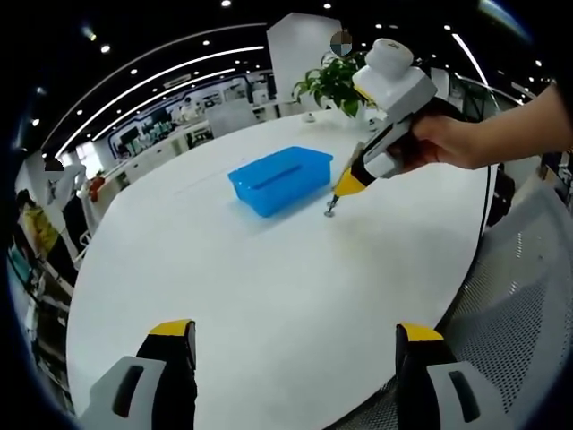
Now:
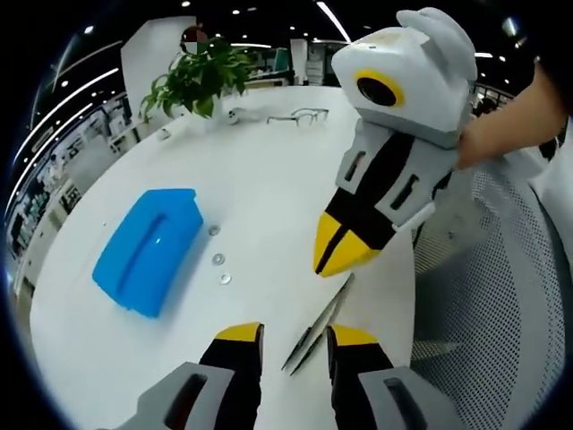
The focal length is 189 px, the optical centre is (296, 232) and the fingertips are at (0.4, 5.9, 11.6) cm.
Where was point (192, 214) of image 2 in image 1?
[324, 173]
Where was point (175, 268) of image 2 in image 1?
[297, 197]
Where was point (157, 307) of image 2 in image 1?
[270, 213]
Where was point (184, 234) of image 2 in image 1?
[314, 180]
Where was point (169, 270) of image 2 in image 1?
[293, 195]
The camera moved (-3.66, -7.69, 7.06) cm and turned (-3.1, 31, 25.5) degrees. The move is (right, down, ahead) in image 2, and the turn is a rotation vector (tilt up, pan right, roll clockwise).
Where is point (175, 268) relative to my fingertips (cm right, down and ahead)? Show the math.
Match in image 1: (297, 197)
Lens distortion: too large to triangulate
Depth by eye ≈ 19.4 cm
Right of the camera ≈ -14.9 cm
Down from the camera ≈ 4.4 cm
Offset = (right, down, depth) − fingertips = (-14.9, 4.4, 19.4) − (0.4, 5.9, 11.6) = (-15.3, -1.5, 7.8) cm
Between the fingers? no
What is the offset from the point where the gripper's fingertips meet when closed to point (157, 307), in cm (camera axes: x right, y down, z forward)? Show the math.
Match in image 1: (270, 213)
Lens distortion: too large to triangulate
Depth by eye ≈ 15.9 cm
Right of the camera ≈ -15.9 cm
Down from the camera ≈ 8.6 cm
Offset = (right, down, depth) − fingertips = (-15.9, 8.6, 15.9) − (0.4, 5.9, 11.6) = (-16.3, 2.7, 4.3) cm
Between the fingers? no
